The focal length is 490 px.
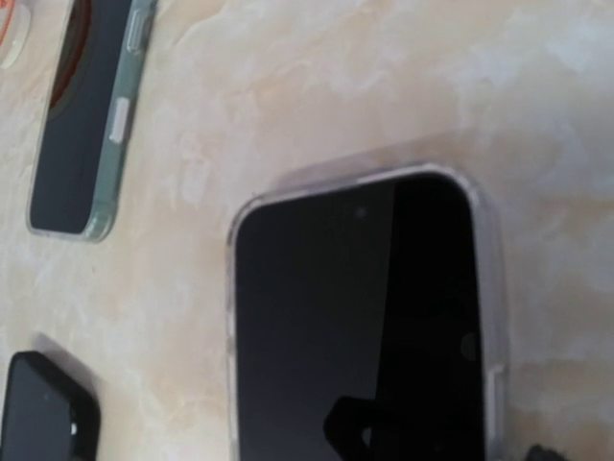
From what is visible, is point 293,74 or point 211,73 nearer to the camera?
point 293,74

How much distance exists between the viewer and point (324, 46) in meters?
0.146

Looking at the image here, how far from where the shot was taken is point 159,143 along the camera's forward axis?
0.618 ft

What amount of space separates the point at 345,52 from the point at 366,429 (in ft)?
0.344

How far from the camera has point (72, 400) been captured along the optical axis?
0.184 metres

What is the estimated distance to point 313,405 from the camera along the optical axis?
120mm

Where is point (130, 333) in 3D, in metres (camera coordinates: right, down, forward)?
(-0.067, 0.040, 0.183)

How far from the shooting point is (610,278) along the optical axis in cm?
9.2

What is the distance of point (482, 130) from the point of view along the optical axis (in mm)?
114

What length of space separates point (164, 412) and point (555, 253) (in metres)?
0.137

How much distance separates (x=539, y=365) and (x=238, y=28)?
0.147 m

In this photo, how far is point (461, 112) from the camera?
0.117 meters

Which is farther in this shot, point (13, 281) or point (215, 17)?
point (13, 281)

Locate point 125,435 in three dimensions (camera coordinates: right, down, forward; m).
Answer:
(-0.069, 0.080, 0.177)

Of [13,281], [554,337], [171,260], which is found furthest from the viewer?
[13,281]

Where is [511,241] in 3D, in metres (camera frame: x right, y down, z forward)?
(0.048, 0.002, 0.106)

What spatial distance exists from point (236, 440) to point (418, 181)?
89 millimetres

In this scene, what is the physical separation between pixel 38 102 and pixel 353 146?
0.750 feet

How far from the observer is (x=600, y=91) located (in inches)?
3.85

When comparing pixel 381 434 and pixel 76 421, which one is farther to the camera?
pixel 76 421

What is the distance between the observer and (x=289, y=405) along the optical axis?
0.408 ft

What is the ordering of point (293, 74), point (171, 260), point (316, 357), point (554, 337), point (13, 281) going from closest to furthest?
1. point (554, 337)
2. point (316, 357)
3. point (293, 74)
4. point (171, 260)
5. point (13, 281)

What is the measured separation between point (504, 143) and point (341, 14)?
68 mm
